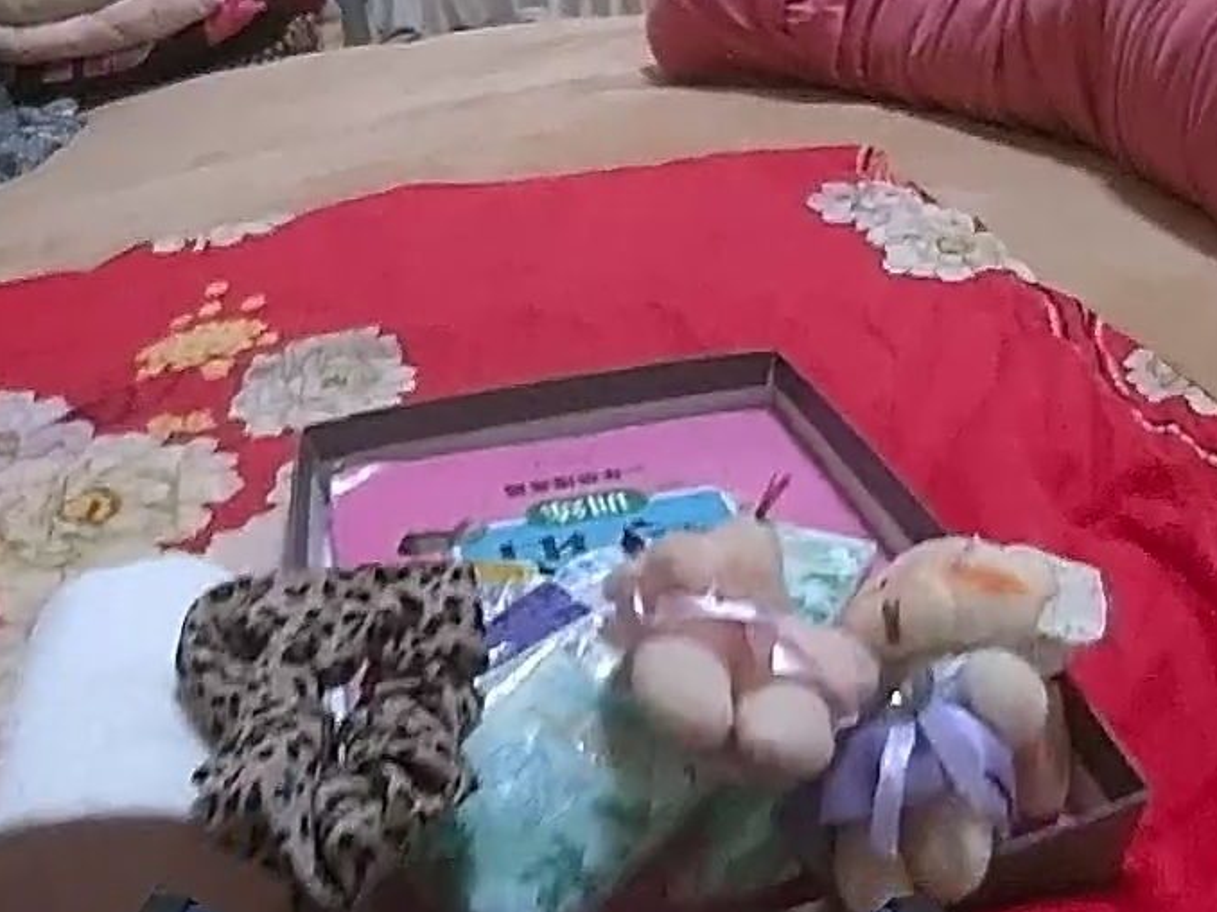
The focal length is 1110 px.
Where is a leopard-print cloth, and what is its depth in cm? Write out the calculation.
Pixel: (329, 711)
Edge pixels: (204, 753), (480, 722)
Span in pixels = sqrt((480 - 204)**2 + (753 - 722)**2) = 278 px
Real span ~ 6.7 cm
Depth = focal length * real span / span in pixels = 1110 * 6.7 / 278 = 26.8 cm
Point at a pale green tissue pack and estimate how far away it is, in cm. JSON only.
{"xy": [571, 792], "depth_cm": 25.6}
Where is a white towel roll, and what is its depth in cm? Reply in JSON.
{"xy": [96, 774], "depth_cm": 25.3}
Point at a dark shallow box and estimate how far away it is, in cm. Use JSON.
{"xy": [1101, 765], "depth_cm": 28.8}
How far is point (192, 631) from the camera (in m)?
0.283
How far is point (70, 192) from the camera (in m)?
1.155
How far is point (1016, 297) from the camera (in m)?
0.591
